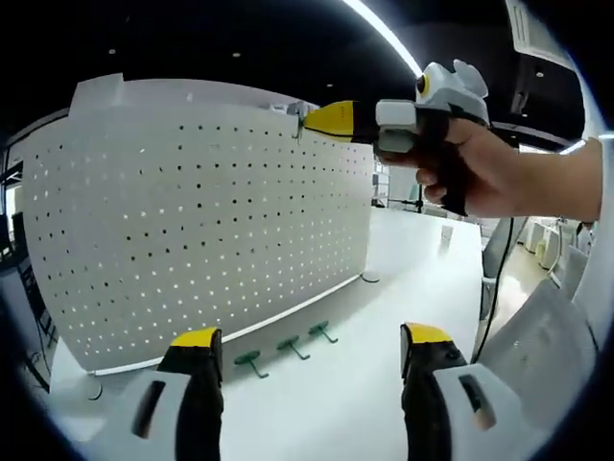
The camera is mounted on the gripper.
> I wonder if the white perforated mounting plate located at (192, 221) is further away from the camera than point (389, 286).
No
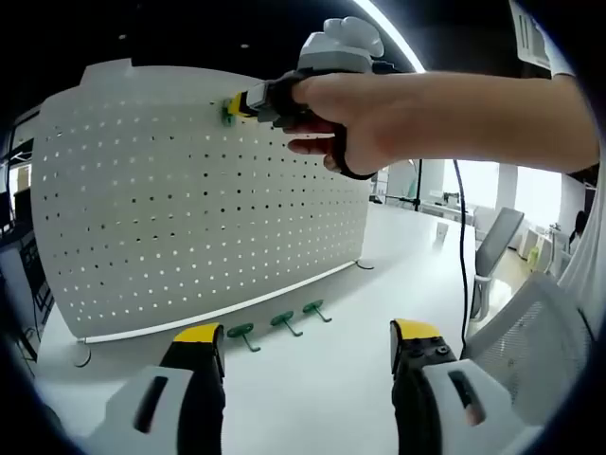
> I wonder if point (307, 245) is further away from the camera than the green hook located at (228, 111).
Yes
